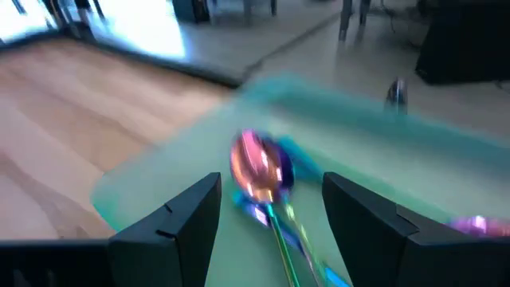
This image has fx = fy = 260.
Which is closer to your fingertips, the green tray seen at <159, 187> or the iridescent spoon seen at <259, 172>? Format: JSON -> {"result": "iridescent spoon"}
